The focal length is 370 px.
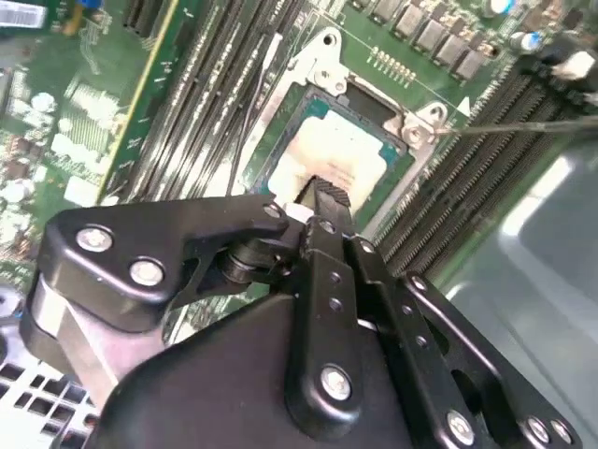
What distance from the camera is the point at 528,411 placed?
0.287ft

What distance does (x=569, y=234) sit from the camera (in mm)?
156

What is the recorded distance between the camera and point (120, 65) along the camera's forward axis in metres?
0.154

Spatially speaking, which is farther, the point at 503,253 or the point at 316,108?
the point at 503,253

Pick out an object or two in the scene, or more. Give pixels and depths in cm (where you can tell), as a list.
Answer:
- cpu (338,151): 16.3 cm
- thin lever wire (523,124)

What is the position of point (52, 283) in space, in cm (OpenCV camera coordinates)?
(-4.6, 1.2, 6.8)

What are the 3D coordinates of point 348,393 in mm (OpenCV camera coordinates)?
(9, 30, 64)

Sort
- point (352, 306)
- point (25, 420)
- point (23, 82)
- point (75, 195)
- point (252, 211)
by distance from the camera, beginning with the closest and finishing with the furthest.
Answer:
point (352, 306), point (252, 211), point (23, 82), point (75, 195), point (25, 420)

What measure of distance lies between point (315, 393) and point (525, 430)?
0.055 metres

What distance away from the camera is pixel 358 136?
161 millimetres

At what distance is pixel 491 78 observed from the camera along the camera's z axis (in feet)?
0.521

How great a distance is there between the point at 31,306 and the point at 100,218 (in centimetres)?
2.3

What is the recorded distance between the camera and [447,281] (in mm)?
201

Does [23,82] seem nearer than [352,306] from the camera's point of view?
No

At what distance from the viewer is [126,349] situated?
6.7cm

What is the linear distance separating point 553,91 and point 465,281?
9.7cm

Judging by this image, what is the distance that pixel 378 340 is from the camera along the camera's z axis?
92 millimetres

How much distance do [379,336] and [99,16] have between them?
0.520 ft
